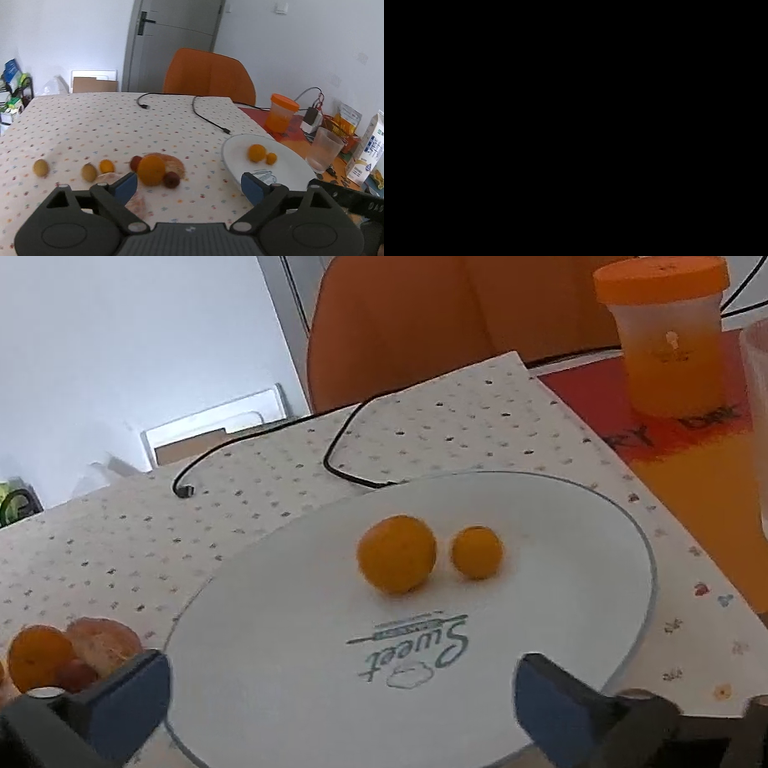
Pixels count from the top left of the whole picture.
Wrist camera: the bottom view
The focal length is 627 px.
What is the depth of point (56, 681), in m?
0.315
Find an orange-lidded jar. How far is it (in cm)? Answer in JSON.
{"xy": [667, 335], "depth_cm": 37.9}
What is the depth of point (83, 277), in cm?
172.5
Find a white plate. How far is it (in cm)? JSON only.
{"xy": [590, 544], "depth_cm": 25.8}
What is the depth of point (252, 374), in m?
1.863
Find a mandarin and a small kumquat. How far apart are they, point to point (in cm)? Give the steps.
Mandarin: at (398, 554), depth ≈ 29.7 cm
Small kumquat: at (477, 552), depth ≈ 29.2 cm
Gap in the image plane ≈ 3.8 cm
Depth gap = 29.7 - 29.2 = 0.5 cm
Straight-line distance = √(gap in the image plane² + depth gap²) = √(3.8² + 0.5²) = 3.8 cm
